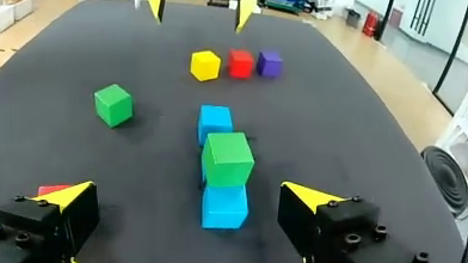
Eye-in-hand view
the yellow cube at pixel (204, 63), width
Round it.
about 4 centimeters
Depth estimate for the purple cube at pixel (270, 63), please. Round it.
about 38 centimeters
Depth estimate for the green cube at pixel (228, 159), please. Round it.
about 17 centimeters
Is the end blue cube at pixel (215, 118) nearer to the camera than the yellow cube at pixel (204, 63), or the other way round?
the end blue cube
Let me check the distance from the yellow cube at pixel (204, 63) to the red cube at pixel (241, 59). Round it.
about 6 centimeters
